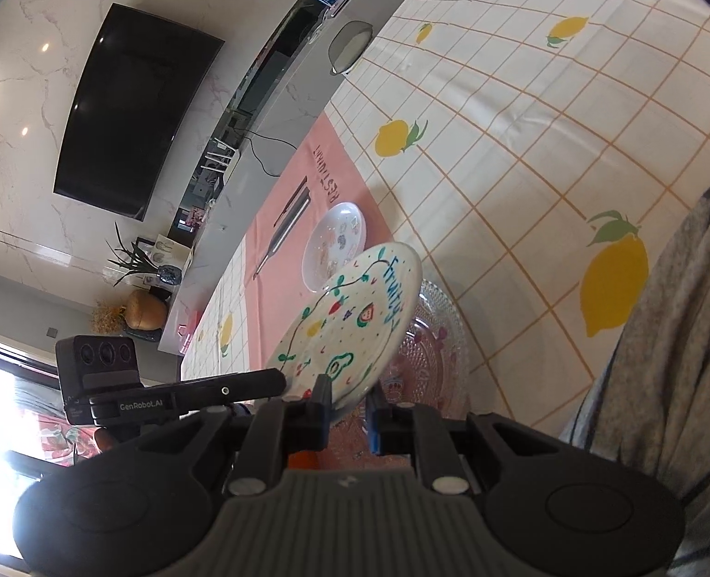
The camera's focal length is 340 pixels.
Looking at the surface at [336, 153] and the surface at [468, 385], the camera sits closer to the surface at [468, 385].
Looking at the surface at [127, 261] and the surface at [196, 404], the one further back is the surface at [127, 261].
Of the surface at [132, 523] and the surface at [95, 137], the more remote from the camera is the surface at [95, 137].
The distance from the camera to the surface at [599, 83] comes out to 16.2 centimeters.
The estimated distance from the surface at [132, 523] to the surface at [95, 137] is 216.1 centimeters.
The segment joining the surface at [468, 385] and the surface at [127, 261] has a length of 253.0 centimeters.
